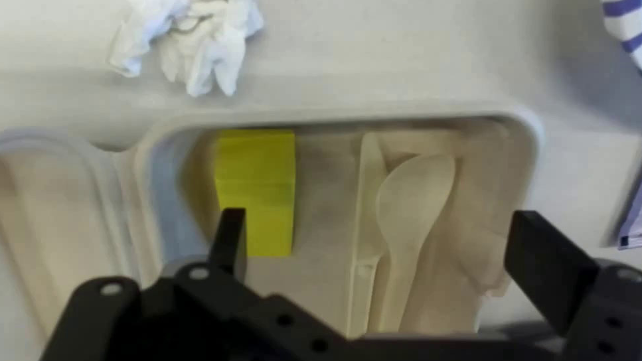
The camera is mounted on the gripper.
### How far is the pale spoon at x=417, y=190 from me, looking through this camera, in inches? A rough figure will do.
8

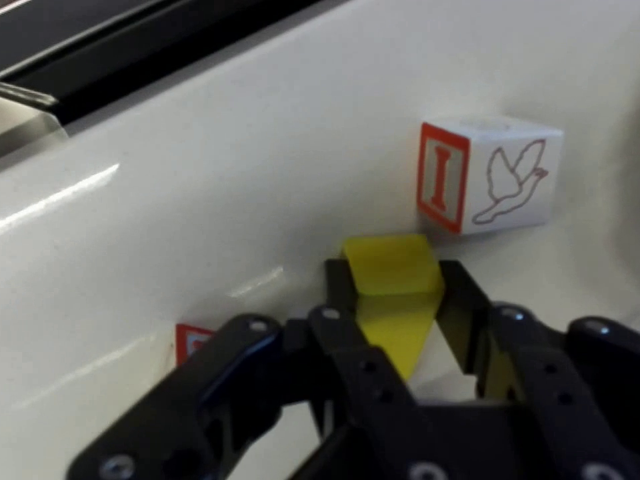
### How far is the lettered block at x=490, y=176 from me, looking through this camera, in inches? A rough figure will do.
6

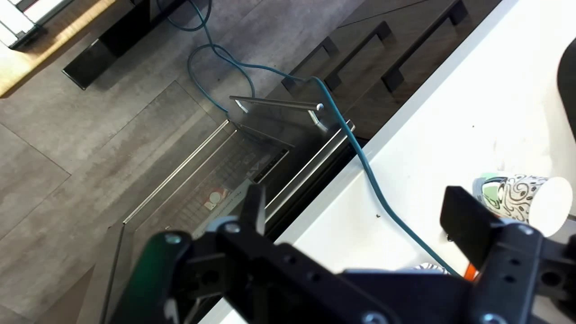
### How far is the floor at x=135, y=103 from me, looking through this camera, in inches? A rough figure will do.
43

